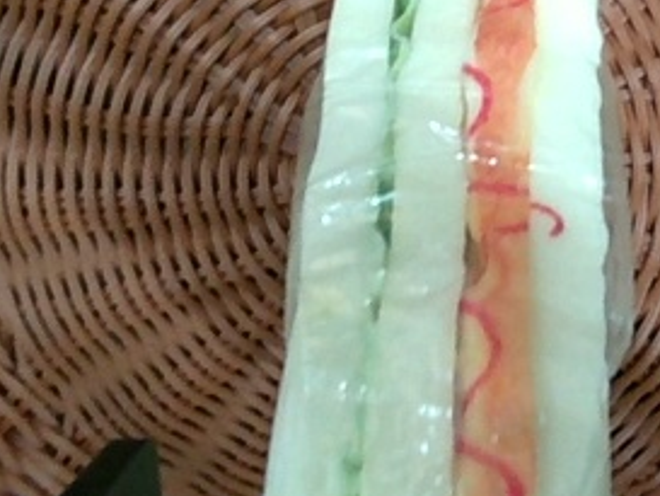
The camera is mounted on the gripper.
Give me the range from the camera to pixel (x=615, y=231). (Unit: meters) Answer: Pixel (x=615, y=231) sits about 0.147 meters away.
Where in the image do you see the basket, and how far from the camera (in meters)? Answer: (x=20, y=49), 0.239 meters
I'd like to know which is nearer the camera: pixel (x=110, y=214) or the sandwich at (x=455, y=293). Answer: The sandwich at (x=455, y=293) is closest.
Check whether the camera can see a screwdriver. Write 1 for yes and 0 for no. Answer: 0
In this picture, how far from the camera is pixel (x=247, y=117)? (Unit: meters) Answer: It's about 0.238 meters away.
